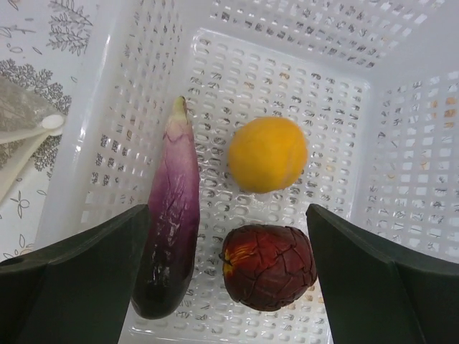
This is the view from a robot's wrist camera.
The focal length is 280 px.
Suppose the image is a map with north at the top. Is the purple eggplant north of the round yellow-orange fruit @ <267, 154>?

no

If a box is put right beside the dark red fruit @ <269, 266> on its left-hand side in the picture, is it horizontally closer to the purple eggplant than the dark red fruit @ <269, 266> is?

yes

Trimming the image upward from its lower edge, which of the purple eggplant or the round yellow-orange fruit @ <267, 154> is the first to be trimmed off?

the purple eggplant

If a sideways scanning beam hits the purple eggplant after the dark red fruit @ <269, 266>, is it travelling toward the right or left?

left

